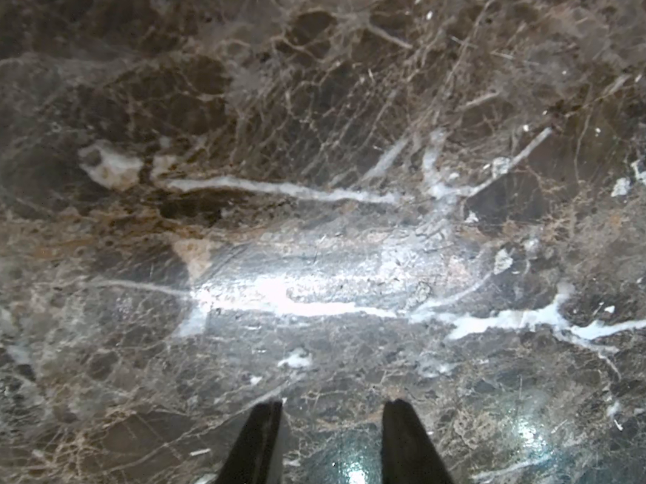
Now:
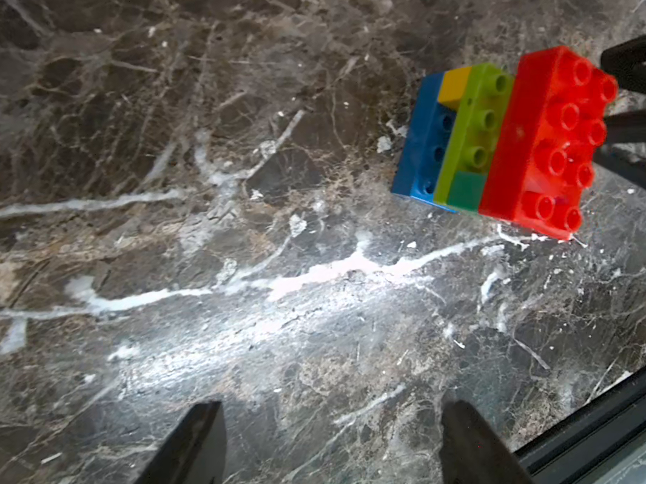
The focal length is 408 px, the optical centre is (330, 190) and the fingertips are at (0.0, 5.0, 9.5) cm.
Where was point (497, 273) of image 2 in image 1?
out of view
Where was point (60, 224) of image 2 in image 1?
[268, 208]
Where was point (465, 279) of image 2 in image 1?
out of view
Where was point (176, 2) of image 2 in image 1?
out of view
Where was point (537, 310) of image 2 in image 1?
out of view
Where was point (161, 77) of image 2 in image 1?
[415, 56]
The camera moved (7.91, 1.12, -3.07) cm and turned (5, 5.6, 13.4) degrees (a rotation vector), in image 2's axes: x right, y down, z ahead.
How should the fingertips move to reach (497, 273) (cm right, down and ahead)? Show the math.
In image 1: out of view, so can't triangulate
Depth by eye ≈ 26.5 cm
Right of the camera ≈ 10.8 cm
Down from the camera ≈ 5.0 cm
Offset = (right, down, depth) − fingertips = (10.8, 5.0, 26.5) − (0.0, 5.0, 9.5) = (10.8, 0.0, 17.0) cm
Is that point where the fingertips would close? no
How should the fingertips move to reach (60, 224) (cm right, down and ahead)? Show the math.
In image 1: (268, 208)
Lens distortion: small
With the camera's turn undone = (268, 208) rotated by (-5, -5.6, -13.4) degrees = (236, 263)
Shift in x = 236 − 60 = 176 px
Pixels from centre = 236 − 330 = -94 px
Depth = (focal length × move right − pixels from centre × move ahead) ÷ shift = (408 × 7.91 − (-94) × (-3.07)) ÷ 176 = (3227.28 − 288.58) ÷ 176 = 2938.7 ÷ 176 = 16.7 cm
Right of the camera = (x − centre x) × depth ÷ focal length = (60 − 330) × 16.7 ÷ 408 = -11.1 cm
Down from the camera = (y − centre y) × depth ÷ focal length = (224 − 190) × 16.7 ÷ 408 = 1.4 cm
Offset = (right, down, depth) − fingertips = (-11.1, 1.4, 16.7) − (0.0, 5.0, 9.5) = (-11.1, -3.6, 7.2) cm
Is that point where the fingertips would close? no
